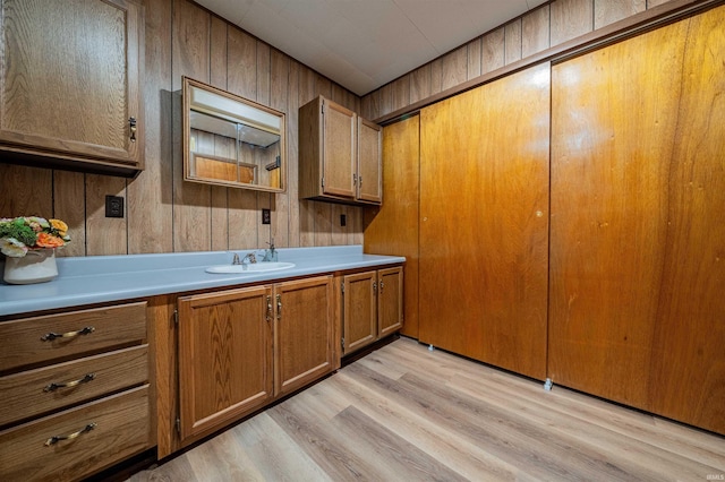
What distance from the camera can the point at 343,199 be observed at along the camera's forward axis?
235 cm

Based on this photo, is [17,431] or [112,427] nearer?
[17,431]

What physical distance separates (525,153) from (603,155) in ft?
1.31

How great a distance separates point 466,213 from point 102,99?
2.18 meters

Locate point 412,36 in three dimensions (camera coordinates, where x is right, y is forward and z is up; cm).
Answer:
(38, 200, 153)

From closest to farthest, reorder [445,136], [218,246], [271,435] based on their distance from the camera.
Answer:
1. [271,435]
2. [218,246]
3. [445,136]

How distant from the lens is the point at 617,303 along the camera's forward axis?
4.93 ft

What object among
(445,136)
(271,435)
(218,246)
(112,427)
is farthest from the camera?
(445,136)

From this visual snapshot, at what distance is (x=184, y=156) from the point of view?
1567mm

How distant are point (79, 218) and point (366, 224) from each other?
2102mm

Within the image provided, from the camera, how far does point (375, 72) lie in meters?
2.44

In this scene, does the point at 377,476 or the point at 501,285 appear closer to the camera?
the point at 377,476

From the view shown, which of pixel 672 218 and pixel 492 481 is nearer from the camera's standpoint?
pixel 492 481

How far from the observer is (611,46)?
1.51m

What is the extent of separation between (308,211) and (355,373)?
1.37 m

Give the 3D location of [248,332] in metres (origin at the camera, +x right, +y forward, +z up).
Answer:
(-0.59, 1.39, -0.48)

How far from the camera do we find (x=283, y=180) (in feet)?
6.62

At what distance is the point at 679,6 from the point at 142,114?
2653 mm

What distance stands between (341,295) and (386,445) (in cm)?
90

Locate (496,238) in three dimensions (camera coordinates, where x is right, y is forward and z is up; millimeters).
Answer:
(962, 1914, 20)

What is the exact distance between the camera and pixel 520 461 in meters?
1.19

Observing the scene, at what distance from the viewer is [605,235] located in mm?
1529

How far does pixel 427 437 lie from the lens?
4.36 ft
